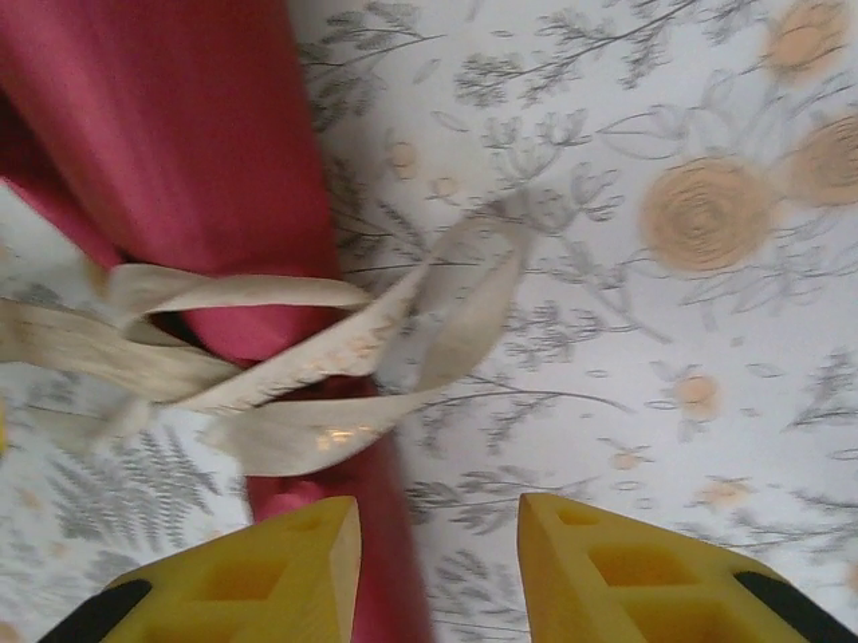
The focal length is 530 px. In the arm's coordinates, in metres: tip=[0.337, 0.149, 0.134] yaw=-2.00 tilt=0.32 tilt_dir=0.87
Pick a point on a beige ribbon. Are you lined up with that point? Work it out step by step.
Beige ribbon: pixel (278, 438)
Spot straight below the gripper: (530, 306)
Gap right in the picture ~ -0.077 m
Gap up in the picture ~ -0.035 m
Picture right, in the arm's axes = (cos(yaw), sin(yaw)) = (cos(-2.00), sin(-2.00)) = (-0.416, -0.909)
Picture up, in the arm's axes = (-sin(yaw), cos(yaw)) = (0.909, -0.416)
Move = gap right * picture right + gap up * picture up = -0.077 * (-0.416, -0.909) + (-0.035) * (0.909, -0.416) = (0.000, 0.085) m
Target = tip + move = (0.337, 0.149) + (0.000, 0.085) = (0.337, 0.234) m
Length of the move = sqrt(0.000**2 + 0.085**2) = 0.085 m
Lined up (within 0.02 m)? 0.085 >= 0.02, so no
